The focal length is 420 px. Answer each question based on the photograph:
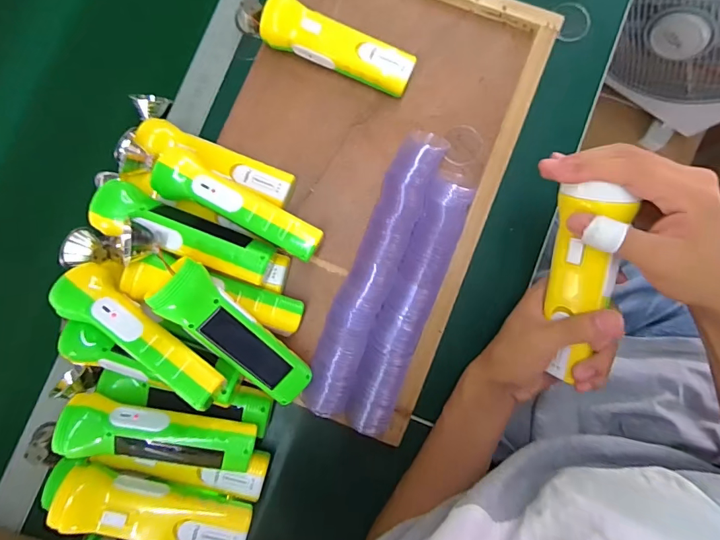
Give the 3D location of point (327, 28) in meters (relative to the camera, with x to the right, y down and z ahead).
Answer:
(-0.034, -0.249, 0.407)

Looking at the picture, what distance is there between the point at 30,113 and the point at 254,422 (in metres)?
0.526

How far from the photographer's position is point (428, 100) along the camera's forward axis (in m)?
0.445

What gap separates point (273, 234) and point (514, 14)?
349 millimetres

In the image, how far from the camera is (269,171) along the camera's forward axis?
1.350ft

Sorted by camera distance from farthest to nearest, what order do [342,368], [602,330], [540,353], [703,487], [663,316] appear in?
[663,316] > [342,368] > [540,353] > [602,330] > [703,487]

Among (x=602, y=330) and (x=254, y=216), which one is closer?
(x=602, y=330)

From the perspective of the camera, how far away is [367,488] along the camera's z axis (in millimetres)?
461

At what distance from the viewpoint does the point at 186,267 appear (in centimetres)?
33.1

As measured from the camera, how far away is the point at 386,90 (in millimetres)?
429

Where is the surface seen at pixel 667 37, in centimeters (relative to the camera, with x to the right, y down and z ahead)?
(49.0, -37.3, 65.9)

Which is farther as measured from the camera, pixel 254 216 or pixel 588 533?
pixel 254 216

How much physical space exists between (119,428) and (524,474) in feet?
1.090

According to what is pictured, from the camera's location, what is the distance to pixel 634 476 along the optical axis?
0.914 feet

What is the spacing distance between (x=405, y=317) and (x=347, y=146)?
0.195 metres

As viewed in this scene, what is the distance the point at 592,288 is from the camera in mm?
323

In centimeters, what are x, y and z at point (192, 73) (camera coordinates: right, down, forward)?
(-18.8, -22.1, 44.3)

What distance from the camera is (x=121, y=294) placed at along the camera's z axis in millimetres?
358

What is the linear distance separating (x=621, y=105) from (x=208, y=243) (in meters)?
0.892

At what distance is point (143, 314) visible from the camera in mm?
352

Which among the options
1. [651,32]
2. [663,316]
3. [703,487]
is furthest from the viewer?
[651,32]

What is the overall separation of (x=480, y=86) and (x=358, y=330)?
0.295m

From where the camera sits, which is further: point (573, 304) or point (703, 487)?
point (573, 304)
